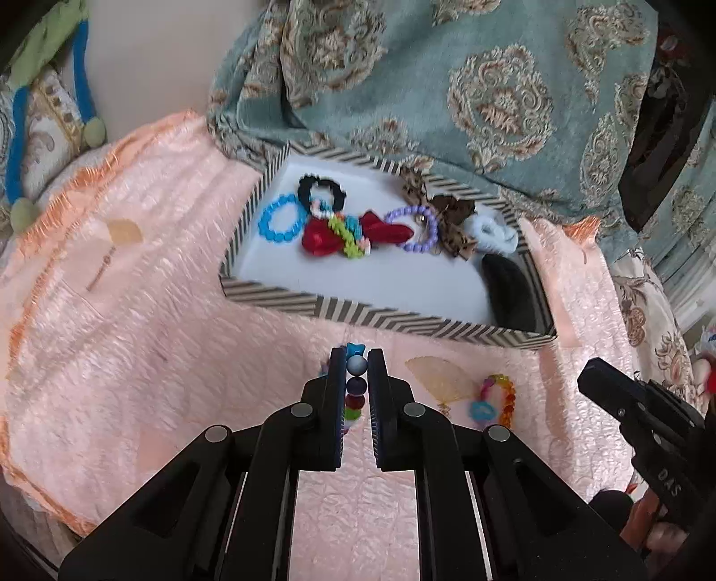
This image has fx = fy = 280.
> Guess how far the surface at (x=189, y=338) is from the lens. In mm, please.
About 187 millimetres from the camera.
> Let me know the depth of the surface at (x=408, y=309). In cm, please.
Maybe 25.2 centimetres.
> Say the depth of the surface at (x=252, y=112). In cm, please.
The camera is 32.4 centimetres from the surface at (x=252, y=112).
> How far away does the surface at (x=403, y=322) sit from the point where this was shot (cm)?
Approximately 21.7 centimetres.
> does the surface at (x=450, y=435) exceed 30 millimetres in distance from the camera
Yes
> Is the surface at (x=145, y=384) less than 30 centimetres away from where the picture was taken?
Yes
